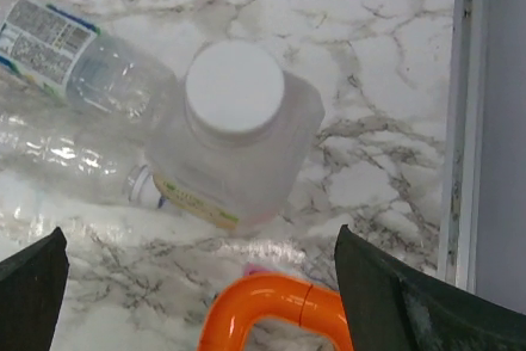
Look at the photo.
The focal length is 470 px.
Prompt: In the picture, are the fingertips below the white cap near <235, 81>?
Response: yes

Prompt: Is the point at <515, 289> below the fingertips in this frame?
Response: yes

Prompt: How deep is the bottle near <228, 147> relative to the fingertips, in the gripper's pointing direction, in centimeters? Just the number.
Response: 5.3

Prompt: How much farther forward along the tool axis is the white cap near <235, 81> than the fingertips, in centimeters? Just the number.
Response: 6.5

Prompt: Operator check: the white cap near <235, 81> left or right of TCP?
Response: right

